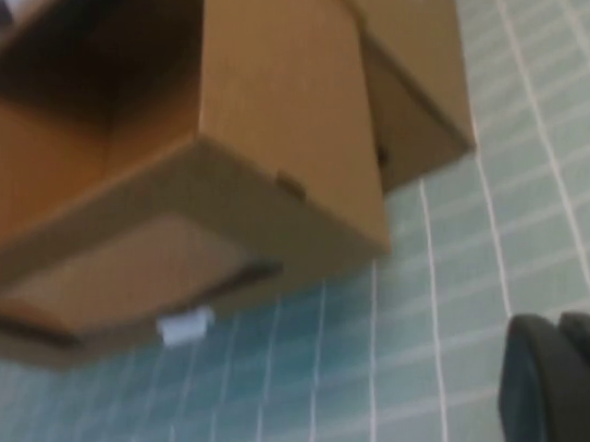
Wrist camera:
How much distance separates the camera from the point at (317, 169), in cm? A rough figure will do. 30
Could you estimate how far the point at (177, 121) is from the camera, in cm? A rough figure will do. 51
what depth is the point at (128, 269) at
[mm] 340
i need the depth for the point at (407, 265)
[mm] 444
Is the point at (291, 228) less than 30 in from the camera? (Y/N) Y
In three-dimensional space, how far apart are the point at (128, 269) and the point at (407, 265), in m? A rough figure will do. 0.19
